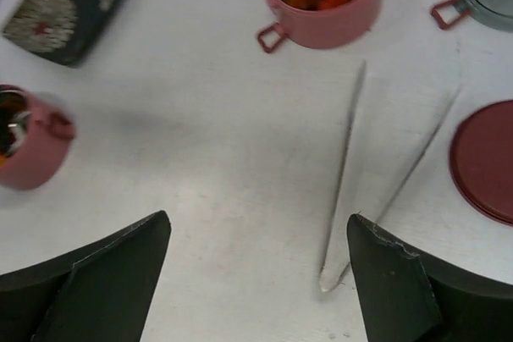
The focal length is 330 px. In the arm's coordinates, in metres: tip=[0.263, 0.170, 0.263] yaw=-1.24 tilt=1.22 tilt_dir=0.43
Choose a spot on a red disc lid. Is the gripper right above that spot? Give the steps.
Red disc lid: at (495, 151)
Spot straight below the gripper: (319, 266)
Gap right in the image ~ 0.193 m
Gap up in the image ~ 0.117 m
Image right, in the arm's axes = (cos(yaw), sin(yaw)) = (cos(-1.24), sin(-1.24)) = (0.325, -0.946)
Image up, in the arm's axes = (-sin(yaw), cos(yaw)) = (0.946, 0.325)
Move = gap right * image right + gap up * image up = 0.193 * (0.325, -0.946) + 0.117 * (0.946, 0.325) = (0.173, -0.145) m
New position = tip + move = (0.263, 0.170) + (0.173, -0.145) = (0.436, 0.025) m
Distance to move = sqrt(0.173**2 + (-0.145)**2) = 0.226 m
Lined up (within 0.02 m)? 0.226 >= 0.02, so no
